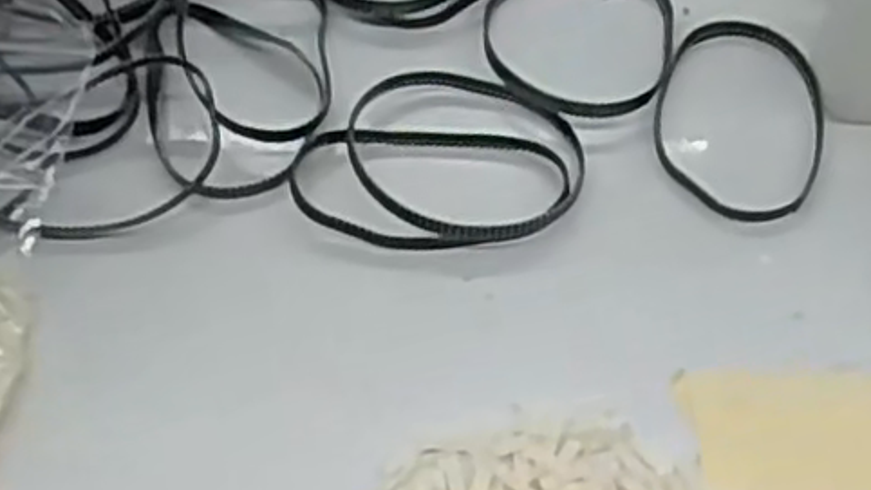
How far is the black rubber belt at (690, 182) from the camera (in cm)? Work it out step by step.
Opposite edges: (739, 19), (741, 223)
Physical span ≈ 5.7 cm
Span in the image = √((741 - 739)² + (223 - 19)²) = 204 px
Focal length ≈ 1150 px
Depth = focal length × physical span / span in the image = 1150 × 5.7 / 204 = 32.1 cm
